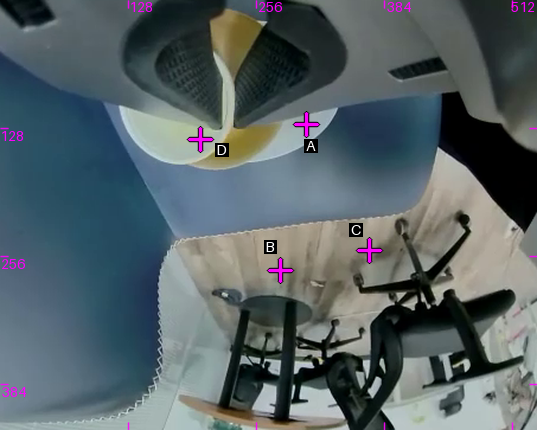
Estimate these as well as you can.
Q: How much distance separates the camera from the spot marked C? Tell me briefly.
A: 91.1 centimetres.
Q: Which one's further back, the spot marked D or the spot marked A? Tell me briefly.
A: The spot marked A is more distant.
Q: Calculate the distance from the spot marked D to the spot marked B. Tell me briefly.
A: Best guess: 102.1 centimetres.
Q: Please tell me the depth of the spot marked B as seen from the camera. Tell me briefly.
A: 105.9 centimetres or so.
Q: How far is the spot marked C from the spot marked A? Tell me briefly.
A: Straight line: 93.0 centimetres.
